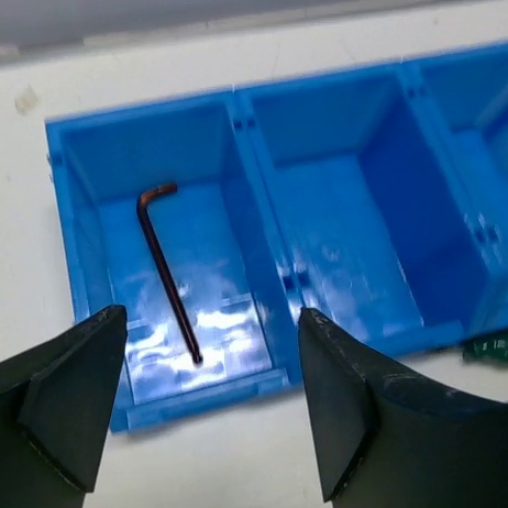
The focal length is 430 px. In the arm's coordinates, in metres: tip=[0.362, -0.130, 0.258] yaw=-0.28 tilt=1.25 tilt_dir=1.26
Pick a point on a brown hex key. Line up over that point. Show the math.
Brown hex key: pixel (164, 189)
Where the gripper would land: (197, 386)
Gap right in the image ~ -0.038 m
Gap up in the image ~ 0.189 m
Image right, in the arm's axes = (cos(yaw), sin(yaw)) = (cos(-0.28), sin(-0.28)) = (0.961, -0.276)
Image up, in the arm's axes = (-sin(yaw), cos(yaw)) = (0.276, 0.961)
Move = gap right * image right + gap up * image up = -0.038 * (0.961, -0.276) + 0.189 * (0.276, 0.961) = (0.016, 0.192) m
Target = tip + move = (0.362, -0.130) + (0.016, 0.192) = (0.378, 0.062) m
Distance to move = sqrt(0.016**2 + 0.192**2) = 0.193 m
Lined up before the move (within 0.02 m)? 0.193 >= 0.02, so no
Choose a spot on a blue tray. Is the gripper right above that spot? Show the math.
Blue tray: pixel (404, 198)
Where the gripper would land: (197, 386)
Gap right in the image ~ 0.186 m
Gap up in the image ~ 0.164 m
Image right, in the arm's axes = (cos(yaw), sin(yaw)) = (cos(-0.28), sin(-0.28)) = (0.961, -0.276)
Image up, in the arm's axes = (-sin(yaw), cos(yaw)) = (0.276, 0.961)
Move = gap right * image right + gap up * image up = 0.186 * (0.961, -0.276) + 0.164 * (0.276, 0.961) = (0.224, 0.106) m
Target = tip + move = (0.362, -0.130) + (0.224, 0.106) = (0.586, -0.024) m
Distance to move = sqrt(0.224**2 + 0.106**2) = 0.248 m
Lined up (within 0.02 m)? 0.248 >= 0.02, so no
